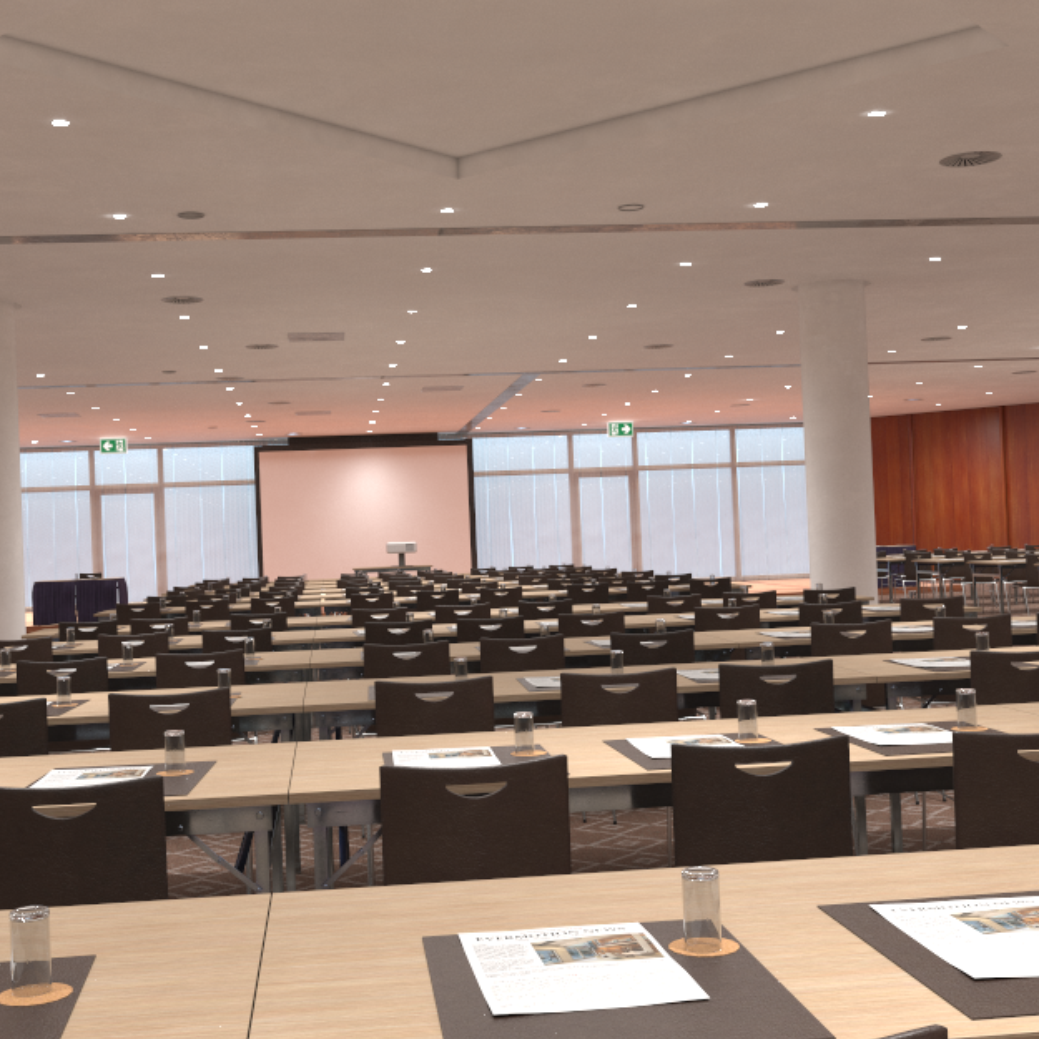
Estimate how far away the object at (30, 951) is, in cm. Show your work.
Edge pixels: (29, 905), (31, 996)
Physical span ≈ 12.6 cm
Apparent span = sqrt((31 - 29)^2 + (996 - 905)^2) = 91 px
Focal length ≈ 1470 px
Distance = focal length * physical span / apparent span = 1470 * 12.6 / 91 = 203.5 cm
